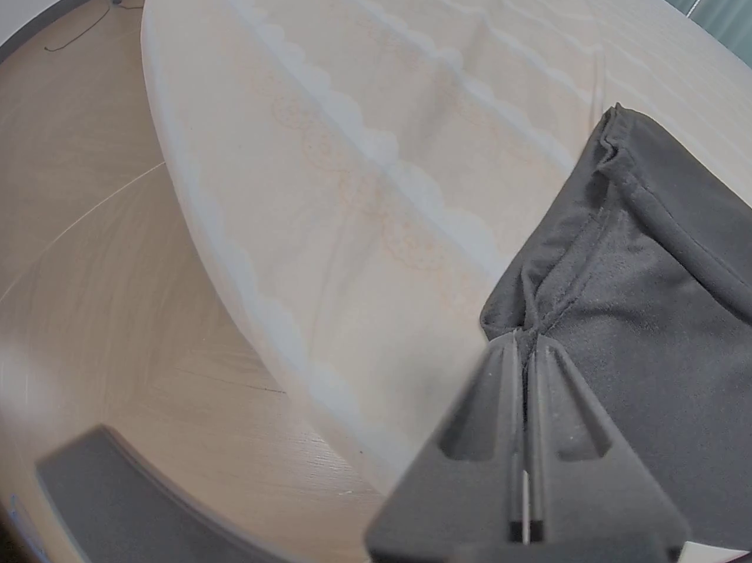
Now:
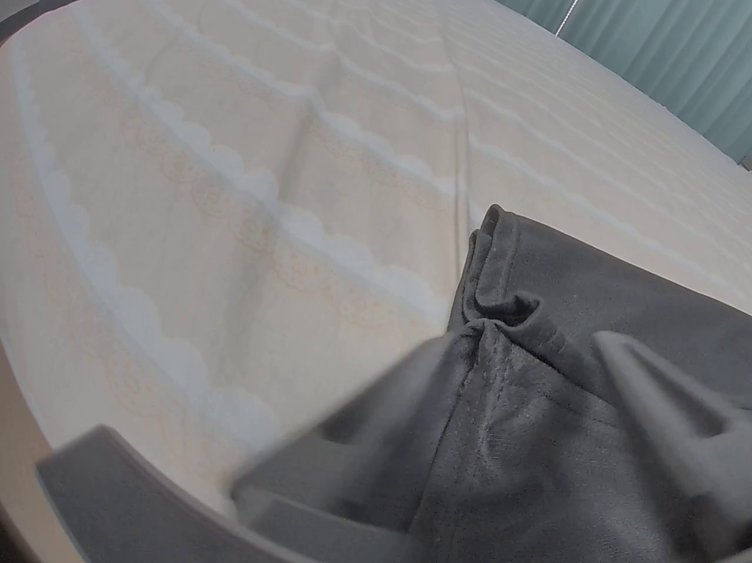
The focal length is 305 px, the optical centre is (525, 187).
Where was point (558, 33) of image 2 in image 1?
[689, 14]
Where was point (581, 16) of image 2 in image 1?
[714, 1]
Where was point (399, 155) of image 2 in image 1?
[550, 66]
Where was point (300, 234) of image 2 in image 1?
[476, 92]
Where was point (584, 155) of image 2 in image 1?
[702, 113]
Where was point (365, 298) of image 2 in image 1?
[520, 141]
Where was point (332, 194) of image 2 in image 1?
[500, 76]
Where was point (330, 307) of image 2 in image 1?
[494, 138]
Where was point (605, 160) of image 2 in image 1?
[722, 123]
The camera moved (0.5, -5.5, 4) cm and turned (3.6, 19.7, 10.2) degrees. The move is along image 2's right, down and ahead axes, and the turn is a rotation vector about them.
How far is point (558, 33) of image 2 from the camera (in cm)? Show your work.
Match in image 1: (689, 14)
Lens distortion: too large to triangulate
Depth ≈ 149.2 cm
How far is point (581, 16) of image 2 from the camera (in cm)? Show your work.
Match in image 1: (714, 1)
Lens distortion: too large to triangulate
Depth ≈ 141.2 cm
